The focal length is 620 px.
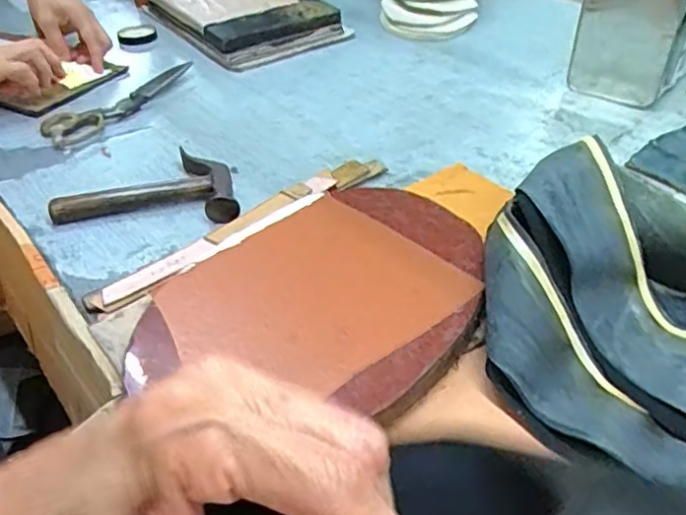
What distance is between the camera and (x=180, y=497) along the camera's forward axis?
14.2 cm

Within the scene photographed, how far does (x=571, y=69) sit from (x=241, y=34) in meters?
0.442

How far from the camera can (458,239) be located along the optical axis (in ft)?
1.708

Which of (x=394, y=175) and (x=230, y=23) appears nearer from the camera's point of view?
(x=394, y=175)

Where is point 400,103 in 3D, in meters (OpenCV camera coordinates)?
(0.071, -0.192, 0.766)

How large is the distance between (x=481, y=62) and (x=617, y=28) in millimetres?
184

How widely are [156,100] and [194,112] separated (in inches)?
2.70

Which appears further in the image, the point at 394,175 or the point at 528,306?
the point at 394,175

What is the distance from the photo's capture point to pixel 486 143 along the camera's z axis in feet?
2.296

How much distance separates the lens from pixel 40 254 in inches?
20.58

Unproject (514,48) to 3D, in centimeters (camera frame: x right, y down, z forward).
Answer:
(24.3, -29.9, 88.4)

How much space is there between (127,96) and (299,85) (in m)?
0.224

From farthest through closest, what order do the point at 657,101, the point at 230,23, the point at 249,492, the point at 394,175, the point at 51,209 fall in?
the point at 230,23 → the point at 657,101 → the point at 394,175 → the point at 51,209 → the point at 249,492

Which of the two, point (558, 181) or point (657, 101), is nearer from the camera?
point (558, 181)

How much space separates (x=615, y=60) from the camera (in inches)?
30.36

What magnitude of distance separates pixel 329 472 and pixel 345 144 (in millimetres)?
581

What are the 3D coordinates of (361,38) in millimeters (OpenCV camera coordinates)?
(28, -341, 947)

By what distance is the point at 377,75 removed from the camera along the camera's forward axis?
0.847m

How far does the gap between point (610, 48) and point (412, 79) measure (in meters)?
0.244

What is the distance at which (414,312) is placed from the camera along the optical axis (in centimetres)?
44.8

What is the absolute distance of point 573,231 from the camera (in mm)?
471

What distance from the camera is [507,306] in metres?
0.433

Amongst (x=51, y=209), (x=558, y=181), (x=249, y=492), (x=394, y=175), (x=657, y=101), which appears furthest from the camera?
(x=657, y=101)
